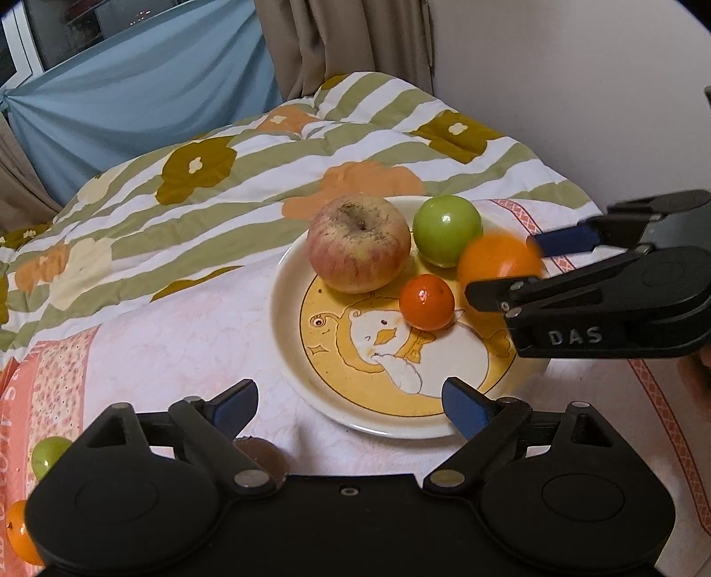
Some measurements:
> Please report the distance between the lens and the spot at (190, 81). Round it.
It's roughly 0.98 m from the lens.
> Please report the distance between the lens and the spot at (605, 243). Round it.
It's roughly 0.15 m from the lens.
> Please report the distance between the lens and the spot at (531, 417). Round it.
It's roughly 0.09 m from the lens.
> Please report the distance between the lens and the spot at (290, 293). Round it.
It's roughly 0.24 m from the lens.
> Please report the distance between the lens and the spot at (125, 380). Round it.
It's roughly 0.24 m from the lens.
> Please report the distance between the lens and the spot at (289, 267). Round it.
It's roughly 0.24 m from the lens.
